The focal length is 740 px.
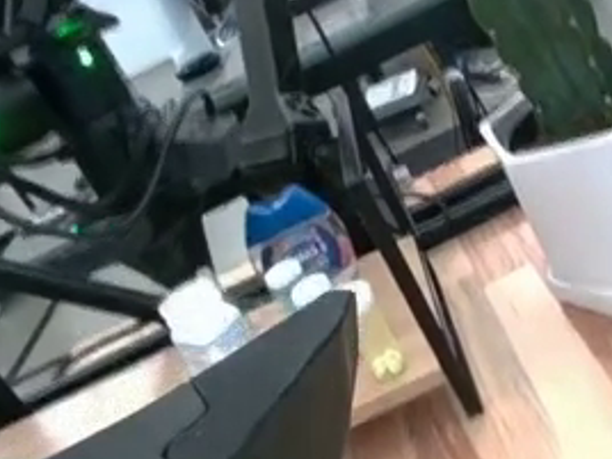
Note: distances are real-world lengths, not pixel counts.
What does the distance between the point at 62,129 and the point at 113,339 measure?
0.274 m

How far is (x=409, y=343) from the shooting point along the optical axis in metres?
0.489

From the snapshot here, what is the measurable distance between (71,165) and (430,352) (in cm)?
28.7

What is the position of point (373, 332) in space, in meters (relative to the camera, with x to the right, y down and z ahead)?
(0.045, 0.065, 0.470)

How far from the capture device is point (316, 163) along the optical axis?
63.8 cm

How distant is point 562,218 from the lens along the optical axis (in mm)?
449

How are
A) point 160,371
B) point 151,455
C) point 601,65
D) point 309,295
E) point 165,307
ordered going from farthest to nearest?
point 160,371 → point 165,307 → point 309,295 → point 601,65 → point 151,455

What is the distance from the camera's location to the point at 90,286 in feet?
2.301

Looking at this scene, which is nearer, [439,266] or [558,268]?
[558,268]

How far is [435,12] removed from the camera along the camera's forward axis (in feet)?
3.465

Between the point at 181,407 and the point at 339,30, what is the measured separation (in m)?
1.109

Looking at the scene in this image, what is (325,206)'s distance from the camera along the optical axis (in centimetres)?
60.7

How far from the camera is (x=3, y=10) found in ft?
1.679

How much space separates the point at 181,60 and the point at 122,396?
94.8cm

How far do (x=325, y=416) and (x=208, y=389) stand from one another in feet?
0.059

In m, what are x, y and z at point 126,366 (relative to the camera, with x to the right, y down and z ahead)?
(-0.157, 0.123, 0.715)

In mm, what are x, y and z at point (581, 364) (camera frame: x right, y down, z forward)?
(178, 88, 455)

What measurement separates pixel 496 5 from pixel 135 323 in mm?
468

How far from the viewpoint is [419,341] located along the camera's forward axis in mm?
487

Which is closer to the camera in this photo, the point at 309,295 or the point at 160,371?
the point at 309,295

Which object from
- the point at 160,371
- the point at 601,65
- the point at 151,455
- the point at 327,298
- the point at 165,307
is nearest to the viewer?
the point at 151,455

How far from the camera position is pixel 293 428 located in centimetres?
7.9
